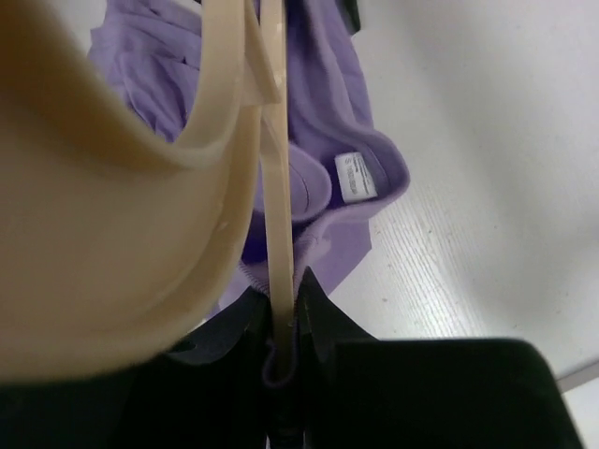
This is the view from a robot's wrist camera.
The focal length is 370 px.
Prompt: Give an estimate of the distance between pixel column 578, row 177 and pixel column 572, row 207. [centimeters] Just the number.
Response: 3.1

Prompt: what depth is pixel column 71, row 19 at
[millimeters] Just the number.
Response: 407

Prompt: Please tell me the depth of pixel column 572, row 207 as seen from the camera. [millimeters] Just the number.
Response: 364

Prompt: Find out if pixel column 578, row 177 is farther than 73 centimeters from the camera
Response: No

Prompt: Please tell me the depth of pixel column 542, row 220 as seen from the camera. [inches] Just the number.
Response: 14.4

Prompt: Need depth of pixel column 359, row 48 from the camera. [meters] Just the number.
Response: 0.383

